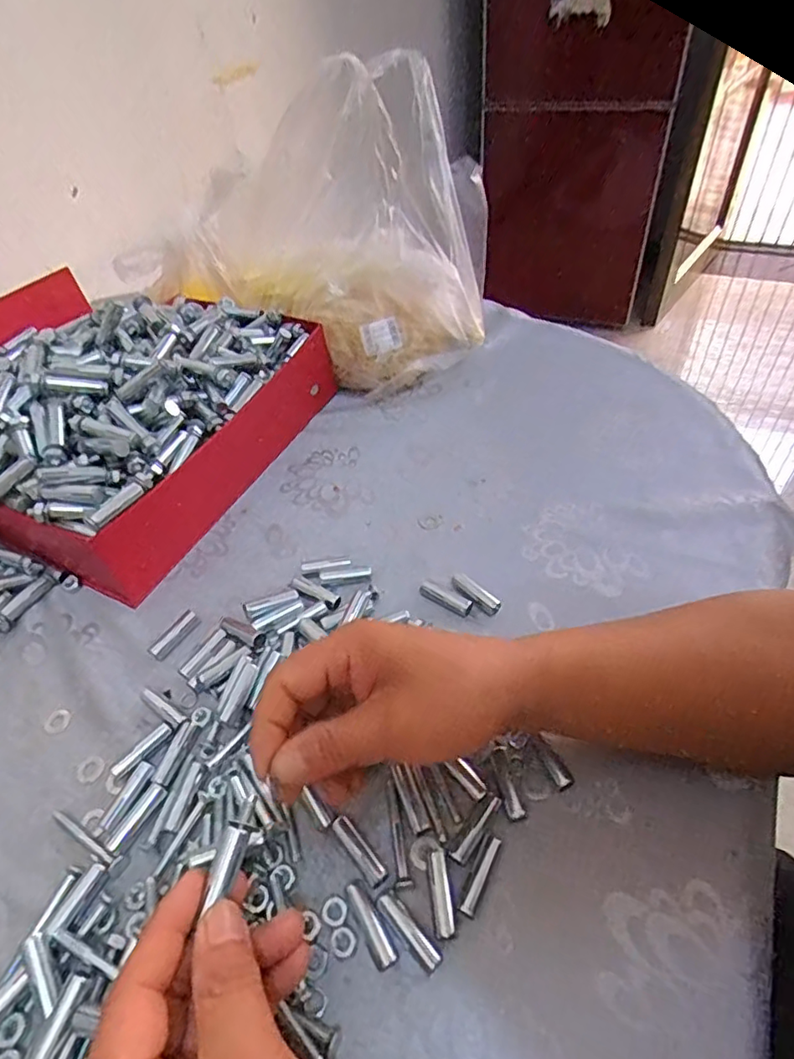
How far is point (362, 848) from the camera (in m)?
0.309
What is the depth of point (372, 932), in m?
0.285
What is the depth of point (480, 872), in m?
0.297
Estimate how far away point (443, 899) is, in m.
0.291
